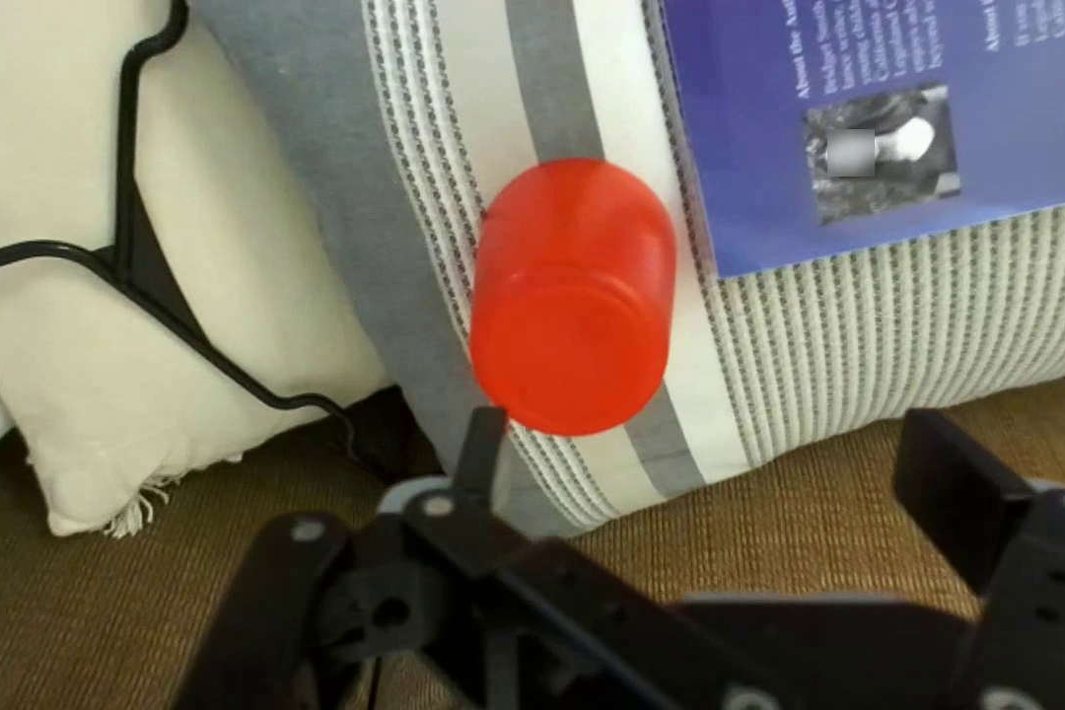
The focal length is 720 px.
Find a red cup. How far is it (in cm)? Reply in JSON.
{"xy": [578, 243], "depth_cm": 20.2}
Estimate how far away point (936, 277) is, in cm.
27.8
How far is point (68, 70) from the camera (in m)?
0.293
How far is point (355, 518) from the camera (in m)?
0.422
